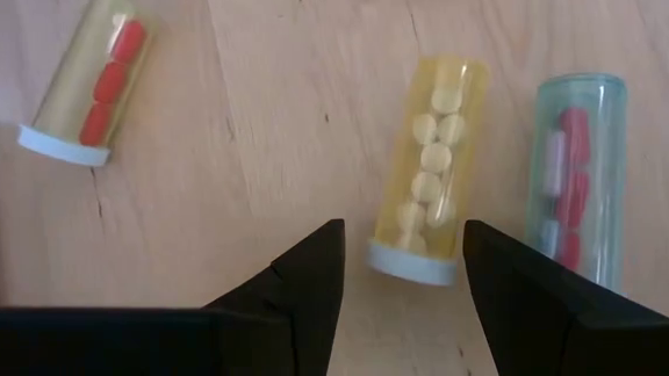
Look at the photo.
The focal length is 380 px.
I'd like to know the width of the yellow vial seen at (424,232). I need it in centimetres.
2.5 cm.

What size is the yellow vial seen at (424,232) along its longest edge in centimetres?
7.3 cm.

